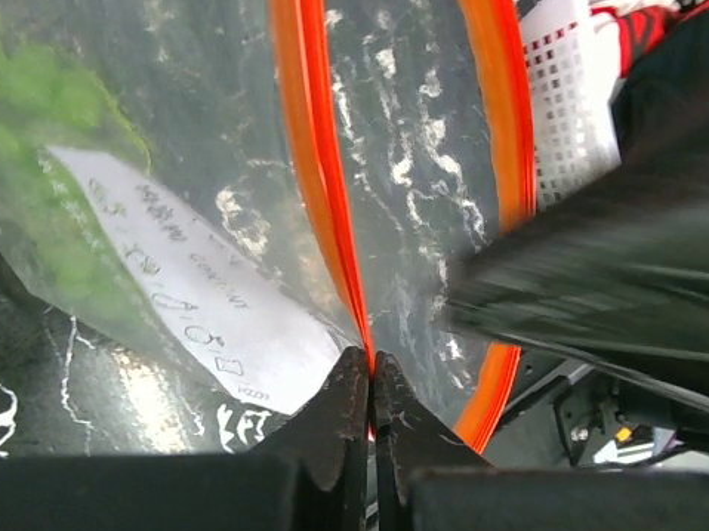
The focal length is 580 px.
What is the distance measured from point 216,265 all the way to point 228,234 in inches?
0.77

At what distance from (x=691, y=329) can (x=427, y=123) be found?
0.350m

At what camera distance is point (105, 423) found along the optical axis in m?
0.302

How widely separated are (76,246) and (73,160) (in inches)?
1.72

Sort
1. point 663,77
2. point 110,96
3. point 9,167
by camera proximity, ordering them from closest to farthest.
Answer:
1. point 9,167
2. point 110,96
3. point 663,77

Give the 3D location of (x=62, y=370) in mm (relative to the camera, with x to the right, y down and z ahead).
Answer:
(-145, 53, 292)

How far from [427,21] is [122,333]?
0.305 meters

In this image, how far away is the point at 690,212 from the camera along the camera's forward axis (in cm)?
8.3

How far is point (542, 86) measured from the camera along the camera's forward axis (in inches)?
16.96

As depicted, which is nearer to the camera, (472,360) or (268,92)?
(268,92)

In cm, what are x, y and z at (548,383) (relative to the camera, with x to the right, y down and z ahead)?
(17.4, 10.6, 50.5)

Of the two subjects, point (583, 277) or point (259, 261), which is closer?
point (583, 277)

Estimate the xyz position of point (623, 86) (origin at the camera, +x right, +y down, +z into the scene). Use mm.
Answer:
(195, -130, 410)

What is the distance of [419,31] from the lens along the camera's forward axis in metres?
0.426

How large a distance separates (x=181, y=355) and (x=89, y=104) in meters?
0.140

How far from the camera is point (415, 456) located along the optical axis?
7.9 centimetres

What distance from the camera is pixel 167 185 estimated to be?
1.067 ft

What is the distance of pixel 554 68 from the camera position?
0.413 metres

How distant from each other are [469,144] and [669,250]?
377 mm

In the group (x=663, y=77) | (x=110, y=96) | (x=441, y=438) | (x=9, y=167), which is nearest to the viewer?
(x=441, y=438)

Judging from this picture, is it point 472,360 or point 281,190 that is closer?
point 281,190

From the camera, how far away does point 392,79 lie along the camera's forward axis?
0.412m

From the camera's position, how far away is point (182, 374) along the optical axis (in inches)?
12.77
